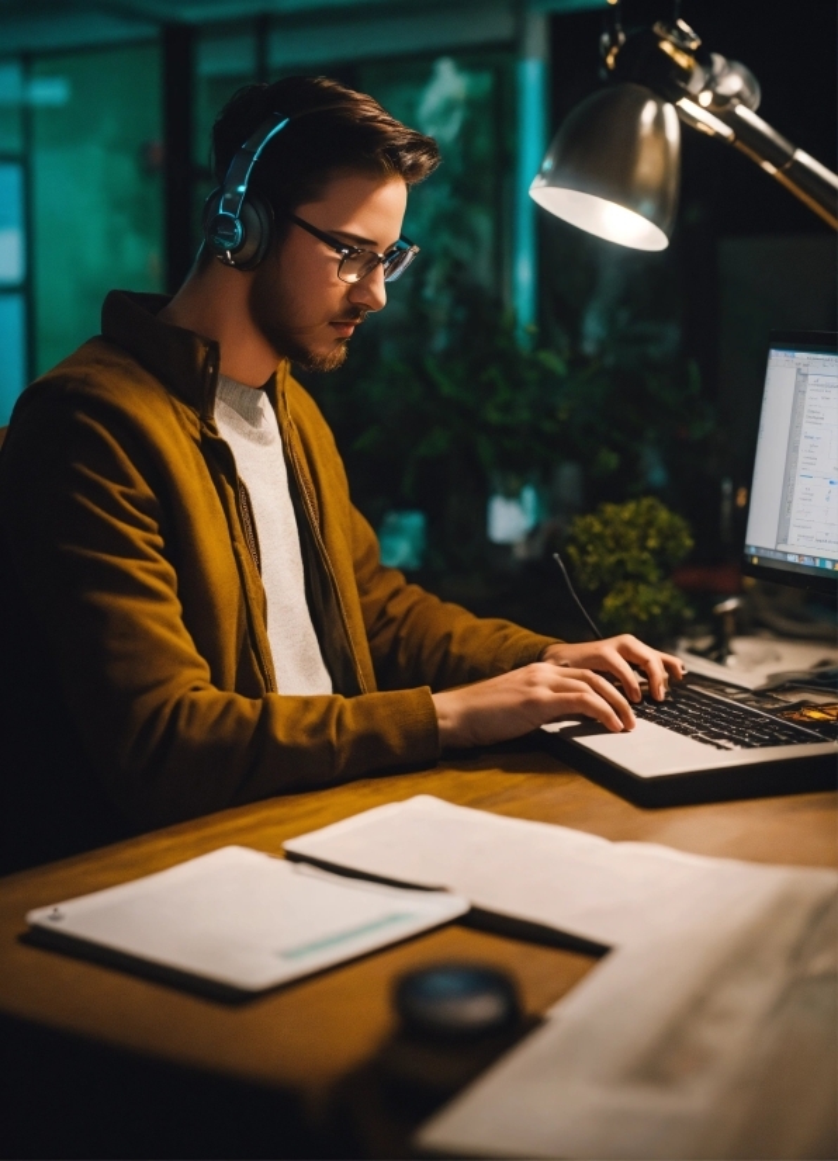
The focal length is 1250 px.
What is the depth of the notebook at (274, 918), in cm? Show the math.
Edge pixels: (28, 924), (467, 904)
Real span: about 29.0 cm
Span in the image = sqrt((467 - 28)^2 + (924 - 904)^2) = 439 px
Distance from the camera = focal length * real span / span in the image = 1250 * 29.0 / 439 = 82.6 cm
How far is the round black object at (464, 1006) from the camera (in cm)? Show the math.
Edge pixels: (393, 1003), (520, 1004)
Real span: about 7.0 cm
Span in the image = sqrt((520 - 393)^2 + (1004 - 1003)^2) = 127 px
Distance from the camera = focal length * real span / span in the image = 1250 * 7.0 / 127 = 68.9 cm
